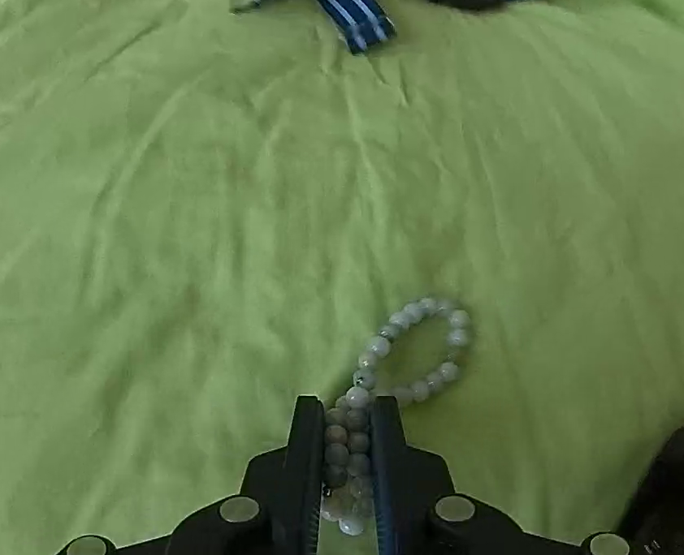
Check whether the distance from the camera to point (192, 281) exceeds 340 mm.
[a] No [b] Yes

[a] No

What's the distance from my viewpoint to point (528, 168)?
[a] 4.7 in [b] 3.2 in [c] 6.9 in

[c] 6.9 in

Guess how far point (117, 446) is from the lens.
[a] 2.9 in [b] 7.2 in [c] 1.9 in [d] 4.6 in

[d] 4.6 in

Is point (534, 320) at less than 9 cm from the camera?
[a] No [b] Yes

[a] No

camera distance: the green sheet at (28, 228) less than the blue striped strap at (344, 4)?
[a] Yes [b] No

[a] Yes

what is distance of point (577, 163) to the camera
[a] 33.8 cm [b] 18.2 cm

[b] 18.2 cm

